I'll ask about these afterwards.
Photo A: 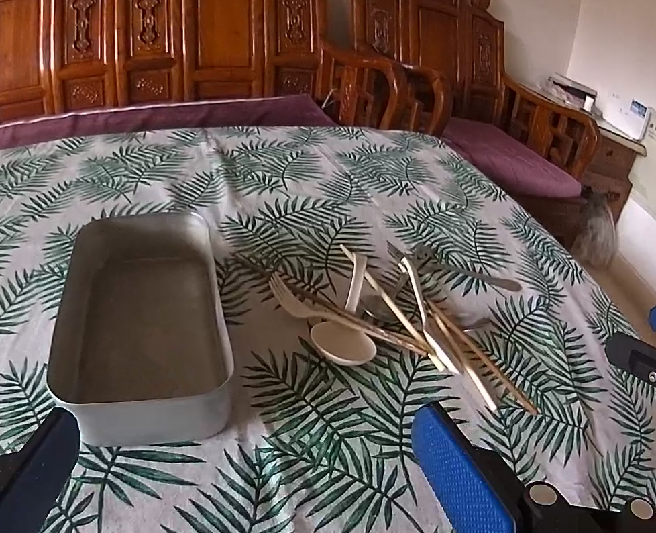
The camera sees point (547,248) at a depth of 562 millimetres.
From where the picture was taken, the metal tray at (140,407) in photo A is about 208 millimetres away.
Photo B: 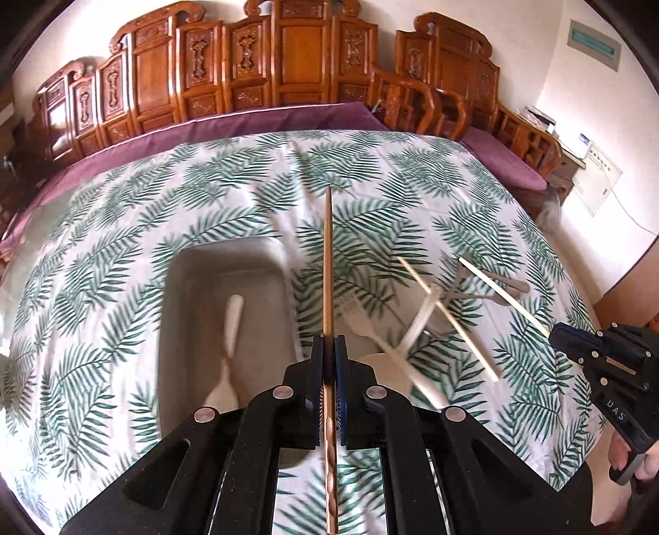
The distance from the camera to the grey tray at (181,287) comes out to 231 millimetres.
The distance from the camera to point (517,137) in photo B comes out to 918 millimetres.
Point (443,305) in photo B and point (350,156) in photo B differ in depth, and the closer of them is point (443,305) in photo B.
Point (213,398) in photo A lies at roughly 226 millimetres from the camera.
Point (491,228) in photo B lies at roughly 372 millimetres from the camera.
